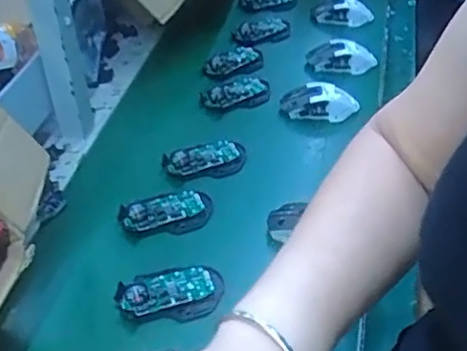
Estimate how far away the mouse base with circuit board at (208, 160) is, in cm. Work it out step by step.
Opposite edges: (163, 169), (245, 154)
True size ≈ 11.5 cm
Apparent size = sqrt((245 - 163)^2 + (169 - 154)^2) = 83 px
Focal length ≈ 610 px
Distance = focal length * true size / apparent size = 610 * 11.5 / 83 = 84.5 cm
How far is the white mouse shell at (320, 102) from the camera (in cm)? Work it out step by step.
Opposite edges: (280, 99), (360, 106)
True size ≈ 12.0 cm
Apparent size = sqrt((360 - 280)^2 + (106 - 99)^2) = 80 px
Distance = focal length * true size / apparent size = 610 * 12.0 / 80 = 91.5 cm
